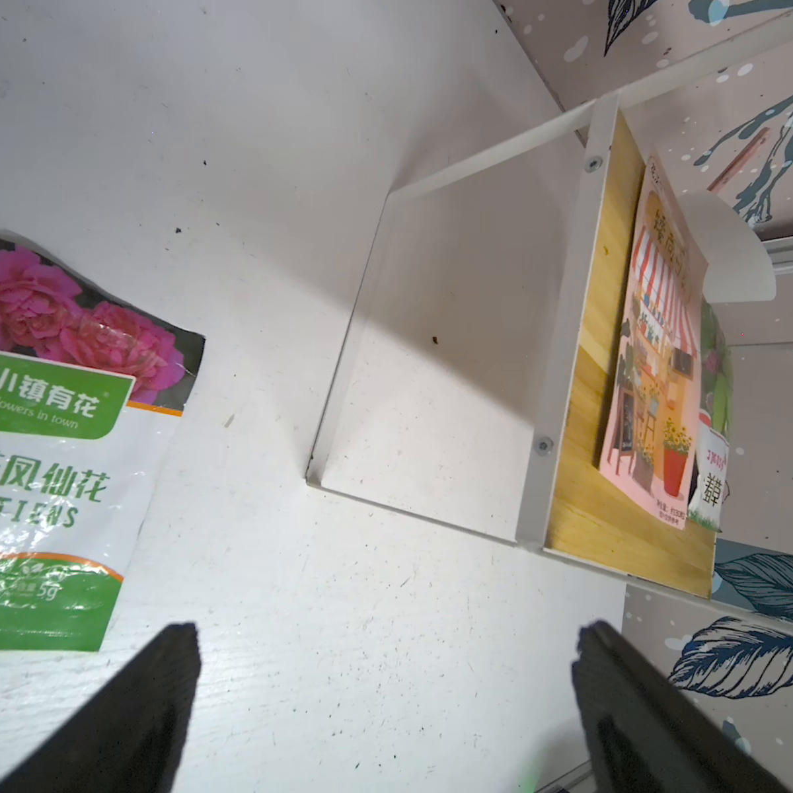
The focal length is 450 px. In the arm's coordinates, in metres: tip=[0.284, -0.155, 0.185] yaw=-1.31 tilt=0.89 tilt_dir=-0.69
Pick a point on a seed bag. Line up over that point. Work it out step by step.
Seed bag: at (40, 381)
Where the gripper would land: (139, 499)
Offset right in the image ~ -0.038 m
Offset up in the image ~ 0.054 m
Image right, in the arm's axes = (cos(yaw), sin(yaw)) = (cos(-1.31), sin(-1.31)) = (0.258, -0.966)
Image up, in the arm's axes = (-sin(yaw), cos(yaw)) = (0.966, 0.258)
Move = offset right * image right + offset up * image up = -0.038 * (0.258, -0.966) + 0.054 * (0.966, 0.258) = (0.042, 0.051) m
Goal = tip + move = (0.284, -0.155) + (0.042, 0.051) = (0.326, -0.104) m
Distance to move = sqrt(0.042**2 + 0.051**2) = 0.066 m
Already lined up (within 0.02 m)? 0.066 >= 0.02, so no
